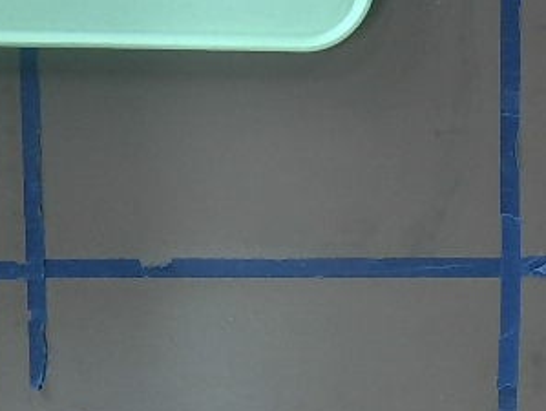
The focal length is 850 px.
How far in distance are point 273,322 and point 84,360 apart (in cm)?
10.0

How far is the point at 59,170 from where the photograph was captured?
1.478ft

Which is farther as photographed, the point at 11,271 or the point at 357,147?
the point at 11,271

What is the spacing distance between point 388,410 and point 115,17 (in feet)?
0.79

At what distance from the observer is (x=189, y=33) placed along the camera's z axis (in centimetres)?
43.6

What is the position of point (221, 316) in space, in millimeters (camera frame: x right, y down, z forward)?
(-26, 57, 440)

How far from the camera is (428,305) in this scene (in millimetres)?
424

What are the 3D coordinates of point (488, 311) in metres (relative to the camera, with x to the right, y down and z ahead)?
(0.109, 0.053, 0.419)

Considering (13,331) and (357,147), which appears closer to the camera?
(357,147)

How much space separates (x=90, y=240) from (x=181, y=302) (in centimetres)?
5.6

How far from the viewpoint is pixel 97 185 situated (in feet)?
1.47

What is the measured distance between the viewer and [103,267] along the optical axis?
0.45m

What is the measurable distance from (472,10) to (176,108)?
155mm

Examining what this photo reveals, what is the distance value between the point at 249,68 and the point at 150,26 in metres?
0.05

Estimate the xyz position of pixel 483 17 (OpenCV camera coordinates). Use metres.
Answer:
(0.103, -0.093, 0.417)

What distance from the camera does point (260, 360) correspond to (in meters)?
0.44

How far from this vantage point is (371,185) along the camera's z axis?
0.43m

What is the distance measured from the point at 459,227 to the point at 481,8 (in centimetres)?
10.8

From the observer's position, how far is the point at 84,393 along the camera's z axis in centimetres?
45.1

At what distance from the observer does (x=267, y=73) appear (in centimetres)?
43.4
